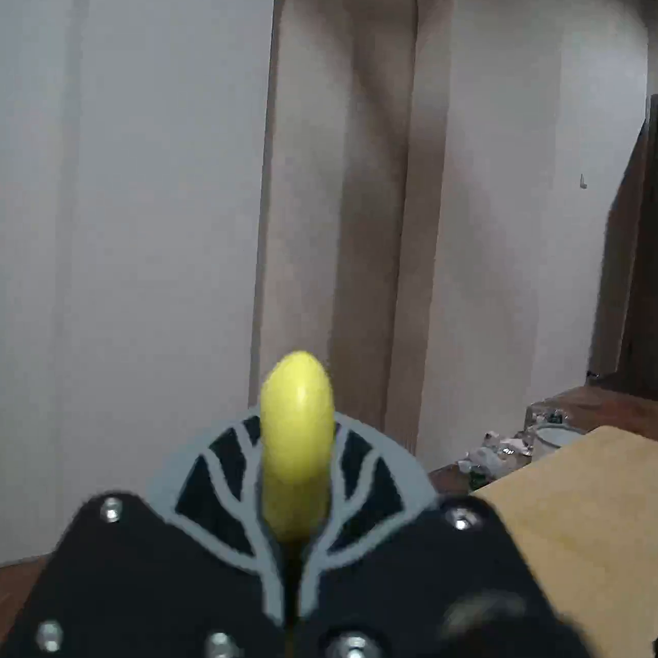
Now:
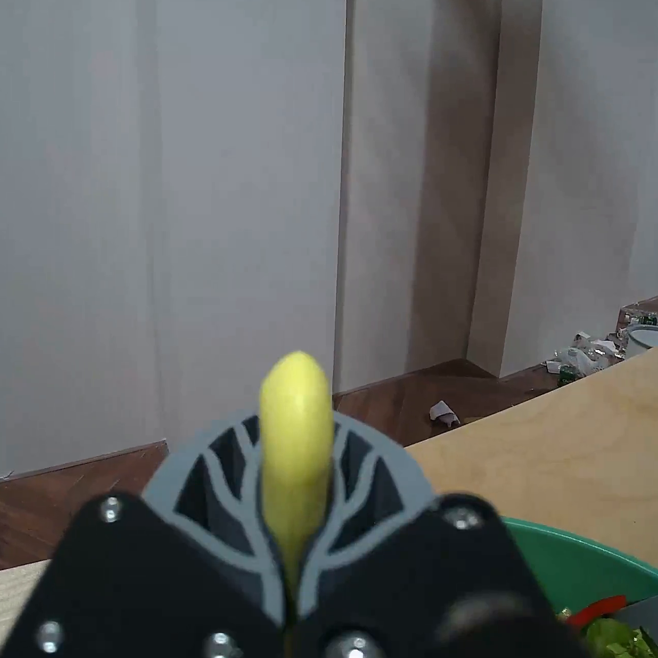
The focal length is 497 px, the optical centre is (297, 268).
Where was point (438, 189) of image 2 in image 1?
[351, 292]
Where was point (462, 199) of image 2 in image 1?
[374, 302]
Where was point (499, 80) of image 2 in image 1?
[407, 193]
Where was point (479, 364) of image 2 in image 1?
hidden
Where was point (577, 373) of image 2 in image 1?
[487, 474]
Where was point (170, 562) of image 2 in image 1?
on the gripper
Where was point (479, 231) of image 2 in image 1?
[391, 333]
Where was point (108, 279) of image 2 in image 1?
[9, 376]
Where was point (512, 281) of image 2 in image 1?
[422, 382]
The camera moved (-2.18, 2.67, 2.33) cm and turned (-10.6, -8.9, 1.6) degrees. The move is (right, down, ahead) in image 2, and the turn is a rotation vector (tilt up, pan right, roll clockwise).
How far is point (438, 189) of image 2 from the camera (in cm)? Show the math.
Match in image 1: (351, 292)
Lens distortion: small
Without the rotation = (351, 292) rotated by (10.6, 8.9, -1.6) degrees = (432, 196)
Disparity in y = 196 − 189 = 7 px, too small to triangulate
Depth ≈ 181.6 cm
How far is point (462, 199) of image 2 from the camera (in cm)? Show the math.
Match in image 1: (374, 302)
Lens distortion: small
Without the rotation = (374, 302) rotated by (10.6, 8.9, -1.6) degrees = (456, 206)
Disparity in y = 206 − 199 = 7 px, too small to triangulate
Depth ≈ 188.1 cm
